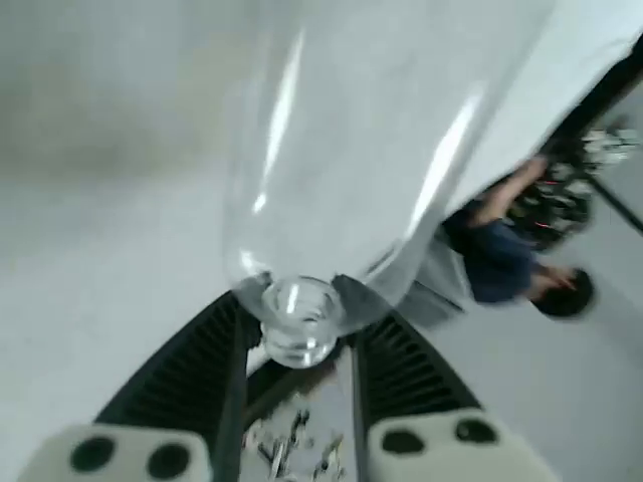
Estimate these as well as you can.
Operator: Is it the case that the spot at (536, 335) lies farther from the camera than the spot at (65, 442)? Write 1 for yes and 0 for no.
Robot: 1
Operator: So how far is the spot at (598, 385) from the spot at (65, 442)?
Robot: Between the spot at (598, 385) and the spot at (65, 442), the distance is 166 cm.
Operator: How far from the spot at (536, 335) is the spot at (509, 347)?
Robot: The distance from the spot at (509, 347) to the spot at (536, 335) is 9 cm.
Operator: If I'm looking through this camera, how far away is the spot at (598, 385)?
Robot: From the lens, the spot at (598, 385) is about 142 cm away.
